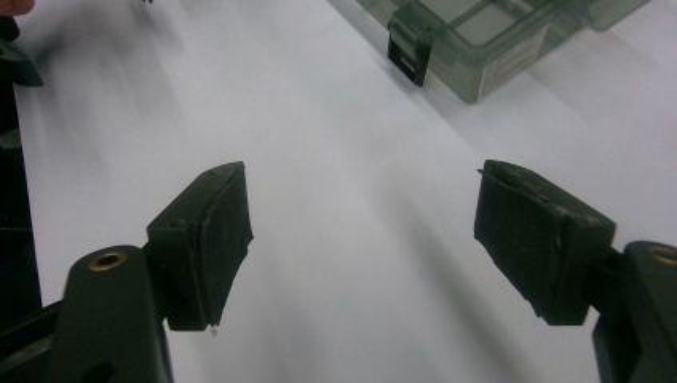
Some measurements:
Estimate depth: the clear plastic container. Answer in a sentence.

Its depth is about 13.8 centimetres.

